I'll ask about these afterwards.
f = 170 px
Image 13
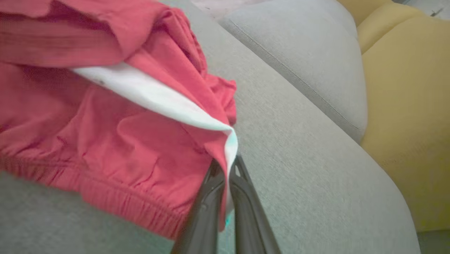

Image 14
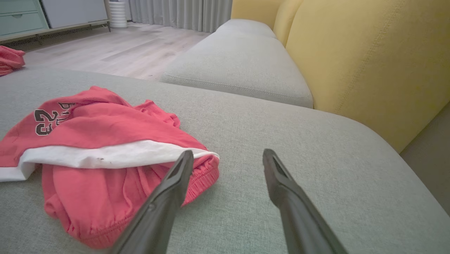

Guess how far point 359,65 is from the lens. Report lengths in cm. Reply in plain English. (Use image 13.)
From where the picture was taken, point 359,65 is about 74.3 cm away.
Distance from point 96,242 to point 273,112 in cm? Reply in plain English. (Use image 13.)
Taking depth into account, point 273,112 and point 96,242 are 22.6 cm apart.
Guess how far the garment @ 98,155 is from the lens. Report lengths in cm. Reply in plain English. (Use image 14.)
The z-distance from the camera to the garment @ 98,155 is 17.0 cm.
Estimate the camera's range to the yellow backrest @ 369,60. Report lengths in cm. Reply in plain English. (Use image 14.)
Measured from the camera, the yellow backrest @ 369,60 is 42.5 cm away.
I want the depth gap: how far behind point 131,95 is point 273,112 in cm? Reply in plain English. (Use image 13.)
How much farther point 273,112 is than point 131,95 from the camera: 14.3 cm.
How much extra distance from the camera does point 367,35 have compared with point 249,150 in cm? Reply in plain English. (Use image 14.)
Compared with point 249,150, point 367,35 is farther from the lens by 16.4 cm.
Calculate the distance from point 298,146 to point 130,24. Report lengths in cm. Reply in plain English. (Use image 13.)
A straight line from point 298,146 to point 130,24 would be 21.5 cm long.
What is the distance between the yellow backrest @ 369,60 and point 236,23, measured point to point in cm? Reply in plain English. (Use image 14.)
The distance of the yellow backrest @ 369,60 from point 236,23 is about 177.7 cm.
